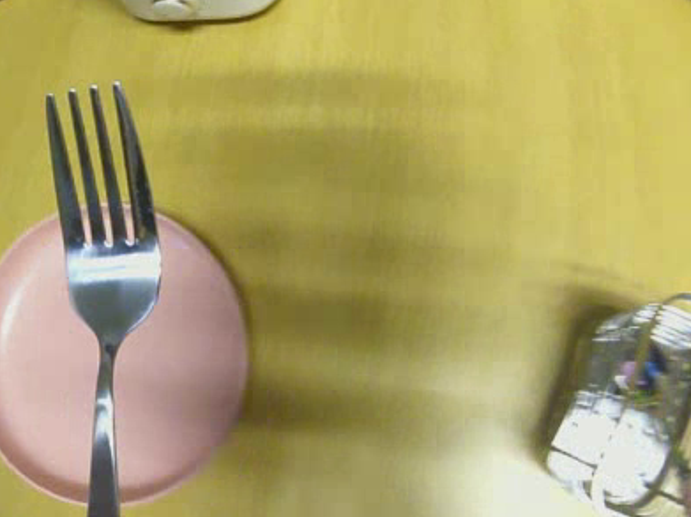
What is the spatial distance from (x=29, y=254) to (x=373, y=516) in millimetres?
295

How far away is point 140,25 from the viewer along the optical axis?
0.42 metres

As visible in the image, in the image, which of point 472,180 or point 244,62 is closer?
point 472,180

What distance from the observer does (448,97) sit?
1.159ft

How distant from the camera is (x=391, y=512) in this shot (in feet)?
0.95

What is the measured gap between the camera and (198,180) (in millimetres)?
370

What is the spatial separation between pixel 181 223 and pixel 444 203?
0.17 m

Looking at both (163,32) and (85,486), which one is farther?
(163,32)

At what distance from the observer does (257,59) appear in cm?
38.9

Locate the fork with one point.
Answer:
(106, 277)

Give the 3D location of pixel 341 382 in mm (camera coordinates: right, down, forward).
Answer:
(0, 77, 316)

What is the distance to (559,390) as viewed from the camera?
0.29 meters

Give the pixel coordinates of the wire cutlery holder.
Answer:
[663,410]

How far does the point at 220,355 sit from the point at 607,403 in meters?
0.21

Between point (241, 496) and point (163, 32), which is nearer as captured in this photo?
point (241, 496)

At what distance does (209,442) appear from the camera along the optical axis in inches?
11.95

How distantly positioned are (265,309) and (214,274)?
38mm

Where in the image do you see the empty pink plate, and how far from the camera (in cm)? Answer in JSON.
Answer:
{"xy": [186, 374], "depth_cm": 32.5}

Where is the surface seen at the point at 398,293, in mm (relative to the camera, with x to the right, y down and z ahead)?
(30, 21, 324)

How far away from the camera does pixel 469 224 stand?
0.33 m

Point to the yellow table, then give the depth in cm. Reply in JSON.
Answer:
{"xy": [451, 172], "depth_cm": 33.9}
